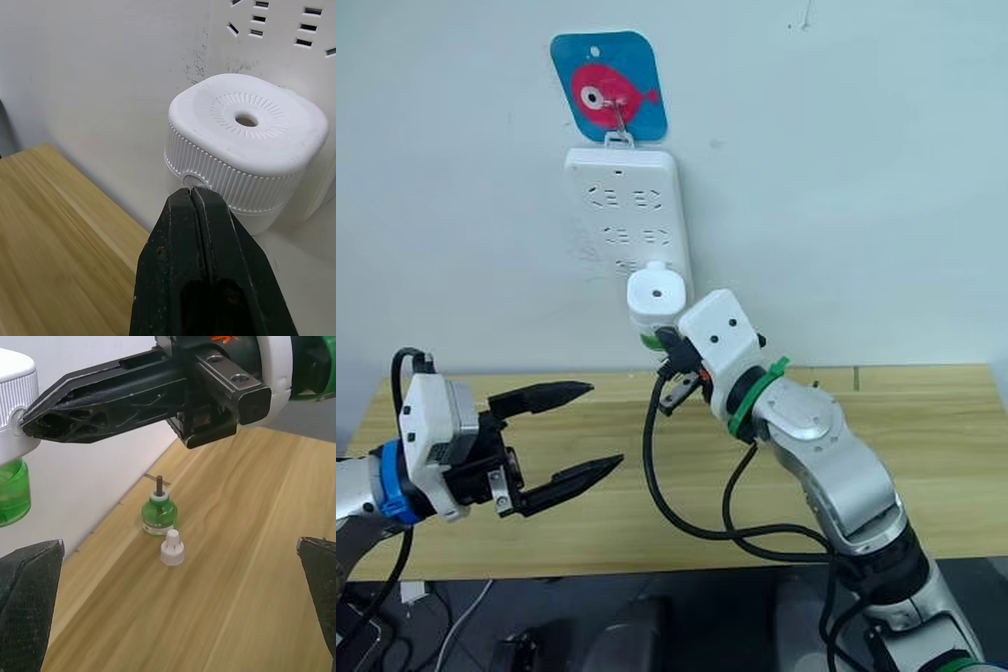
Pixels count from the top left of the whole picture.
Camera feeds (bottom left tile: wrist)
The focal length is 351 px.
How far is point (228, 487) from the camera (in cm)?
49.1
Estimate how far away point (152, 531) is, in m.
0.43
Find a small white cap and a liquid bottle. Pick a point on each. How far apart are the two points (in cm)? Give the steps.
Small white cap: pixel (172, 549), depth ≈ 38.6 cm
Liquid bottle: pixel (160, 511), depth ≈ 41.6 cm
Difference in the image plane ≈ 4.3 cm
Depth difference = 41.6 - 38.6 = 3.0 cm
Distance = sqrt(difference in the image plane^2 + depth difference^2) = sqrt(4.3^2 + 3.0^2) = 5.2 cm
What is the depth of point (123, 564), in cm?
39.4
